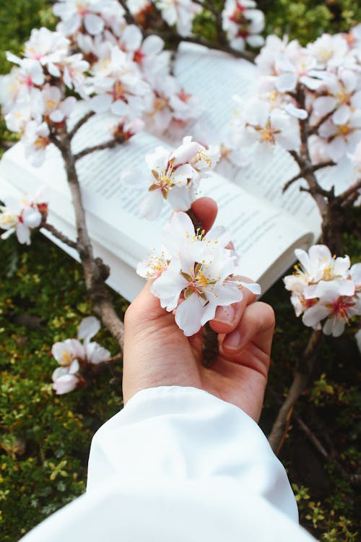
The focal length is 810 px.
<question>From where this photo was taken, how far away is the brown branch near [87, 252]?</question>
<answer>0.621m.</answer>
